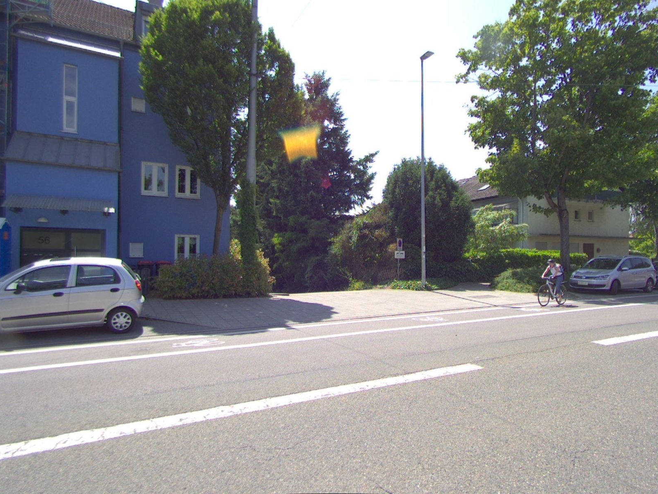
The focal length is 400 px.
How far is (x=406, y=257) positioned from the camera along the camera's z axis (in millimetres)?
20487

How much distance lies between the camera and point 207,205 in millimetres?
17125

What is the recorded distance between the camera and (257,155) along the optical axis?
15.3 m

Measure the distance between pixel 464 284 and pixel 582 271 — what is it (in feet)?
16.9

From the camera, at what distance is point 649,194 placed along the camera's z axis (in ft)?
88.3

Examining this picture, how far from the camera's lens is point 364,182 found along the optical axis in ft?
115

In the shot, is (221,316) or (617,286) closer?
(221,316)

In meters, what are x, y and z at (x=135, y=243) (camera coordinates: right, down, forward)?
(-7.50, -0.12, 15.88)

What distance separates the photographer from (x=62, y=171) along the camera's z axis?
41.4 ft

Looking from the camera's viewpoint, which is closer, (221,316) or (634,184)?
(221,316)

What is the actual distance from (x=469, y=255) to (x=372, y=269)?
559cm

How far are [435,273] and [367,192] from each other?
16532 millimetres

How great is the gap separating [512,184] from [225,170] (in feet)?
50.4

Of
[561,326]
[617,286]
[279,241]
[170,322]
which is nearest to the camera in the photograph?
[561,326]

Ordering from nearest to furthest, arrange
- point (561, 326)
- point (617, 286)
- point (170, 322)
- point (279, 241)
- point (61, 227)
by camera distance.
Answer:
point (561, 326) < point (170, 322) < point (61, 227) < point (617, 286) < point (279, 241)

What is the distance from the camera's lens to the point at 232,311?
10.8 metres

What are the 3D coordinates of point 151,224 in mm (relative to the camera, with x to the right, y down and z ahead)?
(-6954, -851, 16090)

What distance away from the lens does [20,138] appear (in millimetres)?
12909

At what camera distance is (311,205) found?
99.6 feet

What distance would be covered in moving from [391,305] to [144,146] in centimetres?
1121

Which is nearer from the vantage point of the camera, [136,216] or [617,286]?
[136,216]

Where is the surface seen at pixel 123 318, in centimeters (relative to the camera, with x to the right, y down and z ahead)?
(-428, 144, 852)

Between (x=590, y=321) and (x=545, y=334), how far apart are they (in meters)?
2.18
